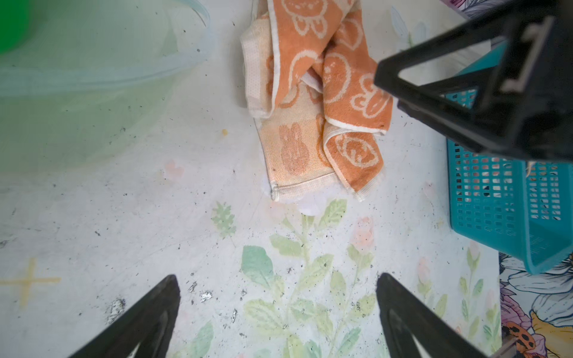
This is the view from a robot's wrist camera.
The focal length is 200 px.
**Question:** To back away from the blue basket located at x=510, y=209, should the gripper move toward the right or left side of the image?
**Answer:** left

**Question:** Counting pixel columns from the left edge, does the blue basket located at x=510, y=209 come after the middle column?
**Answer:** yes

